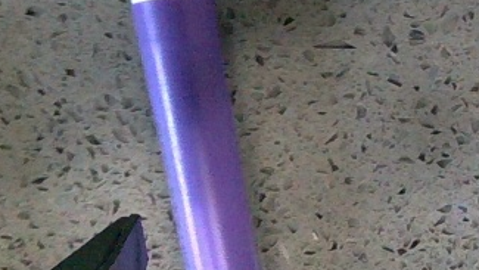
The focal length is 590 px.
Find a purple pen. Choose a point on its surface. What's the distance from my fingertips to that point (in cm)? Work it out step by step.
Where the fingertips would meet: at (373, 242), depth ~ 10.2 cm
Purple pen: at (171, 9), depth ~ 10.9 cm
Ahead = object depth - fingertip depth = 10.9 - 10.2 = 0.7 cm
Right of the fingertips ~ -3.7 cm
Down from the fingertips ~ -4.1 cm
Straight-line distance = sqrt(ahead**2 + right**2 + down**2) = sqrt(0.7**2 + (-3.7)**2 + (-4.1)**2) = 5.6 cm
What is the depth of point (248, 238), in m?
0.122
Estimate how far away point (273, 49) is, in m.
0.123
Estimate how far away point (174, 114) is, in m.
0.113
